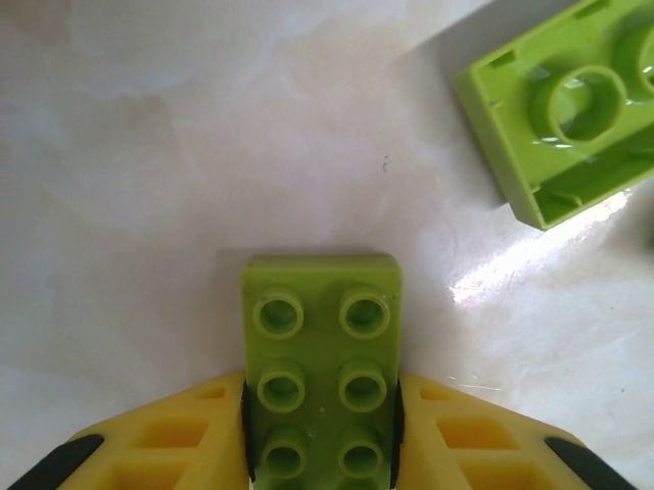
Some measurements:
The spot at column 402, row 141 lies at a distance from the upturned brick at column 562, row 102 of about 1.2in.
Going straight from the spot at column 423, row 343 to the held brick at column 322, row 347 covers 1.0in.
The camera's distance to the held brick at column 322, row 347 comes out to 3.1in.
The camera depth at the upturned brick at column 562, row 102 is 2.9in.
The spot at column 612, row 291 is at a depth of 3.5in.
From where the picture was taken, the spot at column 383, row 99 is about 3.1in away.
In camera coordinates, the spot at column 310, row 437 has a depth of 3.3in.
